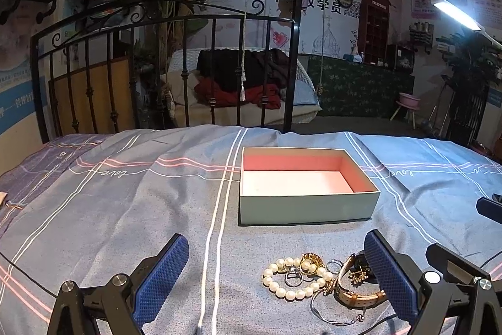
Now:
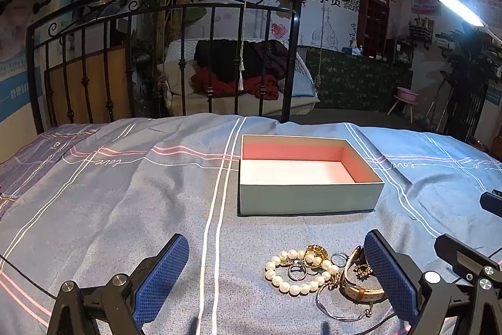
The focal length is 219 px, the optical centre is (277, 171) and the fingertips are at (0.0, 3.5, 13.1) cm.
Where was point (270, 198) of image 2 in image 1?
[268, 208]
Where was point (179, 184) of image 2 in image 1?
[182, 195]
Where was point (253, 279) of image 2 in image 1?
[252, 285]
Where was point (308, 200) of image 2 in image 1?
[305, 210]
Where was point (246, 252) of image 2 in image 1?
[245, 260]
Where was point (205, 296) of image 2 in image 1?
[206, 300]
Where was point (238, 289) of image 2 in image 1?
[237, 294]
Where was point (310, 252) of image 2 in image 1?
[306, 260]
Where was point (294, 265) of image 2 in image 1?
[290, 272]
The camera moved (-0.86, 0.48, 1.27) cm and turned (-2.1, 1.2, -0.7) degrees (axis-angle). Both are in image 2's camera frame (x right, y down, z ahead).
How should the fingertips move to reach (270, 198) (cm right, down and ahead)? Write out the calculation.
In image 1: (268, 208)
Lens distortion: small
With the camera's turn undone = (268, 208) rotated by (2.1, -1.2, 0.7) degrees = (263, 200)
Disparity in x = 263 - 270 = -7 px, too small to triangulate
Depth by eye ≈ 26.6 cm
Right of the camera = (x - centre x) × depth / focal length = (270 - 277) × 26.6 / 219 = -0.9 cm
Down from the camera = (y - centre y) × depth / focal length = (198 - 171) × 26.6 / 219 = 3.3 cm
From the fingertips = (right, down, depth) - fingertips = (-0.9, 3.3, 26.6) - (0.0, 3.5, 13.1) = (-0.9, -0.2, 13.5) cm
Would closing now pinch that exact spot? no
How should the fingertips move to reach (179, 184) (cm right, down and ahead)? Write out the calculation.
In image 1: (182, 195)
Lens distortion: small
With the camera's turn undone = (182, 195) rotated by (2.1, -1.2, 0.7) degrees = (177, 186)
Disparity in x = 177 - 179 = -2 px, too small to triangulate
Depth by eye ≈ 30.0 cm
Right of the camera ≈ -14.5 cm
Down from the camera ≈ 2.0 cm
From the fingertips = (right, down, depth) - fingertips = (-14.5, 2.0, 30.0) - (0.0, 3.5, 13.1) = (-14.5, -1.5, 16.9) cm
Would closing now pinch that exact spot? no
